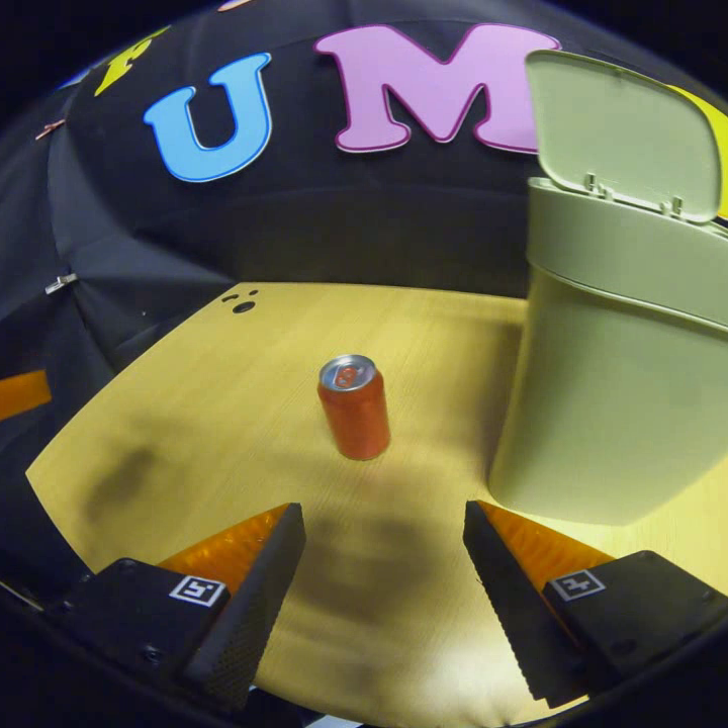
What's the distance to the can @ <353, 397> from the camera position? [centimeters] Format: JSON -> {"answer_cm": 27.9}
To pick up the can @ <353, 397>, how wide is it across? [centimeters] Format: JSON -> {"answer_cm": 5.6}
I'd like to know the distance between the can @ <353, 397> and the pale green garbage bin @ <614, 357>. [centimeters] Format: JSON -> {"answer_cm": 20.6}
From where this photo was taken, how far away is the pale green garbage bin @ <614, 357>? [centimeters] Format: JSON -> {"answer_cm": 13.0}
